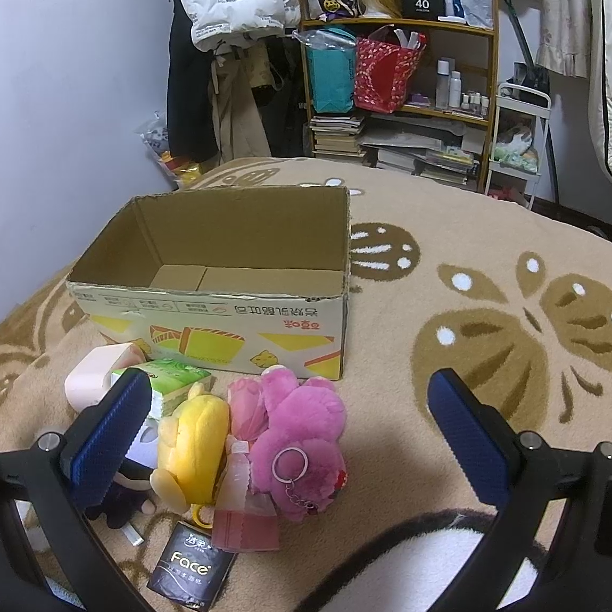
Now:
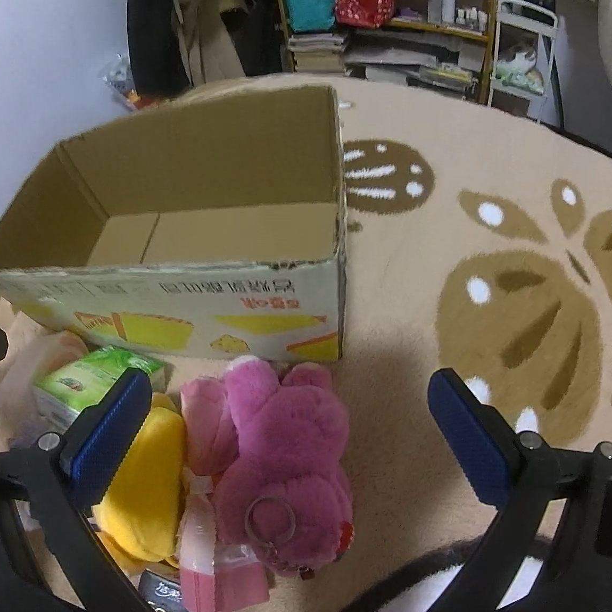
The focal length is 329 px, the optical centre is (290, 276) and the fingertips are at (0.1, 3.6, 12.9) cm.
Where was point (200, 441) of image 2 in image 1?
[241, 418]
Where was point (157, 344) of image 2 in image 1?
[209, 358]
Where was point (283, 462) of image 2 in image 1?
[301, 428]
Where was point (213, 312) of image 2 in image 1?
[261, 330]
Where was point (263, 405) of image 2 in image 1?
[289, 394]
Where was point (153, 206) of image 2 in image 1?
[202, 260]
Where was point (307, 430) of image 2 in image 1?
[318, 409]
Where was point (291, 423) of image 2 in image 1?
[308, 403]
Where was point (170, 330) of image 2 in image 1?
[225, 344]
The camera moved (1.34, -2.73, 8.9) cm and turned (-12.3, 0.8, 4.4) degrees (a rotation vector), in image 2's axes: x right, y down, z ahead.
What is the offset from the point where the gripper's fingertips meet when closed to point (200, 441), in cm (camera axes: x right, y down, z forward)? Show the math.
In image 1: (241, 418)
Lens distortion: significant, but it mostly cancels in the depth
With the camera's turn undone = (241, 418) rotated by (12.3, -0.8, -4.4) degrees = (247, 344)
Parallax in y = 344 - 441 = -97 px
Pixels from centre = 344 - 276 = 68 px
Depth = (focal length * move down - pixels from centre * move ahead) / parallax = (329 * (-2.73) - 68 * 8.9) / (-97) = (-898.17 - 605.2) / (-97) = -1503.37 / (-97) = 15.5 cm
Right of the camera ~ -4.8 cm
Down from the camera ~ 8.8 cm
Offset = (right, down, depth) - fingertips = (-4.8, 8.8, 15.5) - (0.1, 3.6, 12.9) = (-4.9, 5.2, 2.6) cm
Between the fingers? no
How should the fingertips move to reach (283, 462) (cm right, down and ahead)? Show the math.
In image 1: (301, 428)
Lens distortion: significant, but it mostly cancels in the depth
With the camera's turn undone = (301, 428) rotated by (12.3, -0.8, -4.4) degrees = (304, 348)
Parallax in y = 348 - 462 = -114 px
Pixels from centre = 348 - 276 = 72 px
Depth = (focal length * move down - pixels from centre * move ahead) / parallax = (329 * (-2.73) - 72 * 8.9) / (-114) = (-898.17 - 640.8) / (-114) = -1538.97 / (-114) = 13.5 cm
Right of the camera ~ -0.3 cm
Down from the camera ~ 8.6 cm
Offset = (right, down, depth) - fingertips = (-0.3, 8.6, 13.5) - (0.1, 3.6, 12.9) = (-0.4, 5.0, 0.6) cm
Between the fingers? no
